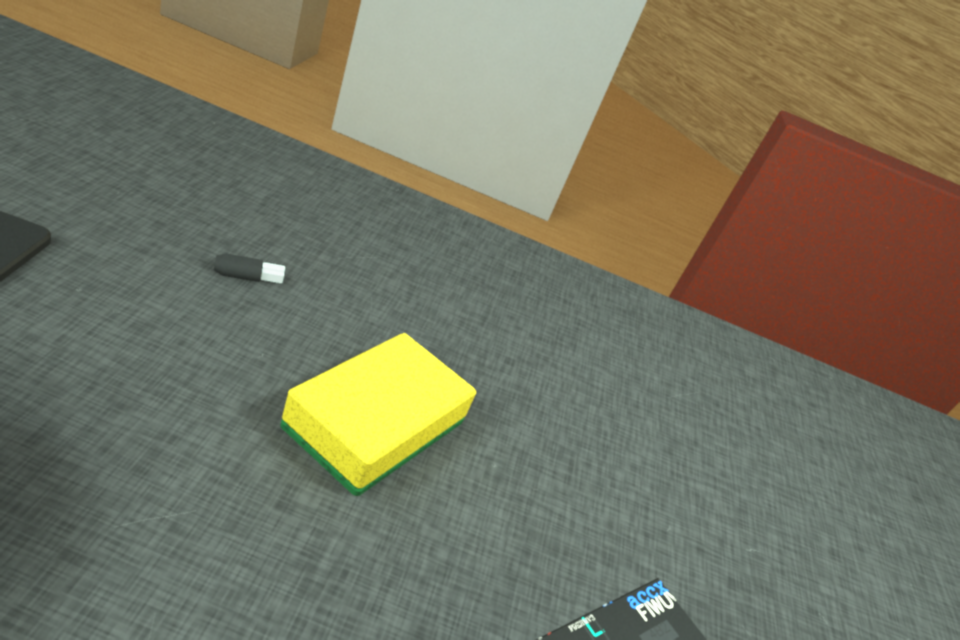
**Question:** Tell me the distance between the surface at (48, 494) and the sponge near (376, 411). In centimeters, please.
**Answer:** ~16.3 cm

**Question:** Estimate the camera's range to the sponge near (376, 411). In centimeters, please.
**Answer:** The camera is 41.7 cm from the sponge near (376, 411).

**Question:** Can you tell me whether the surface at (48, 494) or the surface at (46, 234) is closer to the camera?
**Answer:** The surface at (48, 494), I think.

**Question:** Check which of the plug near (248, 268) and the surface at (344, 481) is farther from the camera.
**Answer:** My answer is the plug near (248, 268).

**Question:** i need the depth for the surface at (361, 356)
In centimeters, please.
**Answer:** Somewhere near 44.9 cm.

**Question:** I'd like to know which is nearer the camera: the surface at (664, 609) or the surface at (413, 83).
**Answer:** The surface at (664, 609), it seems.

